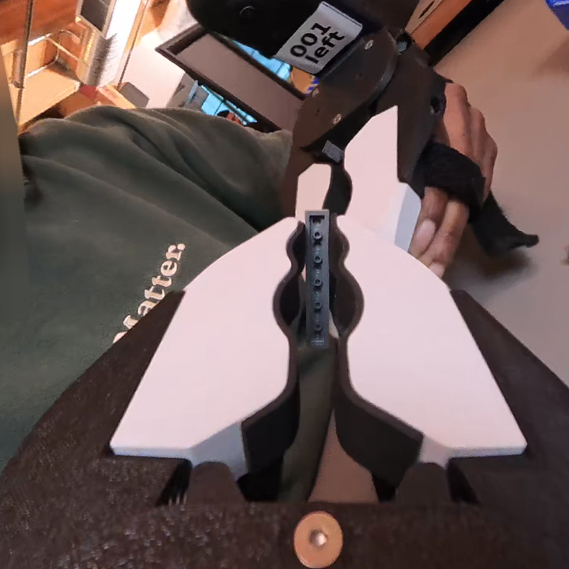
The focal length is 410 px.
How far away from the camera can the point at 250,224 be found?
0.429 meters

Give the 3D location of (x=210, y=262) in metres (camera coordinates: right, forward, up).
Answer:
(-0.055, 0.323, 0.019)

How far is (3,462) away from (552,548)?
0.256 m

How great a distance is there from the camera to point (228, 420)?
70mm

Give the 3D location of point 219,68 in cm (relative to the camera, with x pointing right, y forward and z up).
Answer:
(-12.1, 76.3, 41.4)

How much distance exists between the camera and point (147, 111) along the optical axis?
406 millimetres

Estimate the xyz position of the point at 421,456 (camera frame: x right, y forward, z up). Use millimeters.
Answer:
(22, 65, -26)

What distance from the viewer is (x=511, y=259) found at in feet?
0.749

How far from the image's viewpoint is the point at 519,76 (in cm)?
35.8

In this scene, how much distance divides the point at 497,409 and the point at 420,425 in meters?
0.014

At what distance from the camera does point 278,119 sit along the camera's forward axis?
2.543 ft

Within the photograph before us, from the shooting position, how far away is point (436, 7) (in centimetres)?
58.3

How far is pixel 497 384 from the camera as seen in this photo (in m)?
0.072

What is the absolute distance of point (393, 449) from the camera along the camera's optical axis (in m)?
0.069
